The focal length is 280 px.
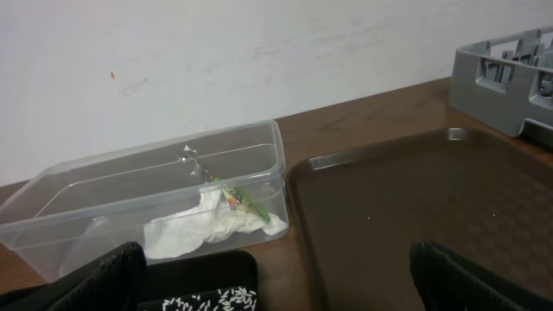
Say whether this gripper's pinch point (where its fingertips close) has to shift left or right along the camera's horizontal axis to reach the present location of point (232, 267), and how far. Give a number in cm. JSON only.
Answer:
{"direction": "left", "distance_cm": 4.8}

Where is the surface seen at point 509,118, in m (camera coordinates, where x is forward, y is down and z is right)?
(0.406, -0.054, 0.337)

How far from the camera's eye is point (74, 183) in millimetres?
401

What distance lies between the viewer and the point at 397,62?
0.61 meters

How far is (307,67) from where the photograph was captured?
23.08 inches

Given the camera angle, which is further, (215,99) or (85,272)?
(215,99)

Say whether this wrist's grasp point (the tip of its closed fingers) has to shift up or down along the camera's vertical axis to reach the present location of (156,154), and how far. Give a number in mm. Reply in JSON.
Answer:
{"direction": "up", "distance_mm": 36}

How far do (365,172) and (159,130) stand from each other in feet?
1.42

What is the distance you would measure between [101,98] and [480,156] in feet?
2.15

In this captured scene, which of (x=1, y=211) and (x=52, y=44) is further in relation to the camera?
(x=52, y=44)

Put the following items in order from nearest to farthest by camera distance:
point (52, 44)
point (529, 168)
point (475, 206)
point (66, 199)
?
point (475, 206)
point (529, 168)
point (66, 199)
point (52, 44)

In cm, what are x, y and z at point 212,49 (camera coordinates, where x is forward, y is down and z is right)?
(54.0, -20.4, -12.8)

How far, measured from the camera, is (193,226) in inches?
12.06

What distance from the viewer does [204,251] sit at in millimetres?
326

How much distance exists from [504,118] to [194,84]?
0.53m

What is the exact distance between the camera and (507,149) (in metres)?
0.37

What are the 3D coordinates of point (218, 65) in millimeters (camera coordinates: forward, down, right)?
(555, -179, -120)

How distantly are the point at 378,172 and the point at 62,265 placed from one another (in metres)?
0.41

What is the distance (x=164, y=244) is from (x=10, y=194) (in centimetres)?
46.7

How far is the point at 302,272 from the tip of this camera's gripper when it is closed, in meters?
0.21

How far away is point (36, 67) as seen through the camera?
1.659 feet

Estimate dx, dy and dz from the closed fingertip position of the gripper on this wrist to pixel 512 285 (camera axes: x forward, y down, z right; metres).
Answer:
(-0.032, -0.004, 0.055)

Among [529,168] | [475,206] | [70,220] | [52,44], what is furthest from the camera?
[52,44]

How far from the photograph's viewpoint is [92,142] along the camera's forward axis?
1.920ft

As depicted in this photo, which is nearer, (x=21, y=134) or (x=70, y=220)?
(x=70, y=220)

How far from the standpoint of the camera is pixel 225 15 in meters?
0.52

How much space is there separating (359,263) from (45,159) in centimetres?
65.7
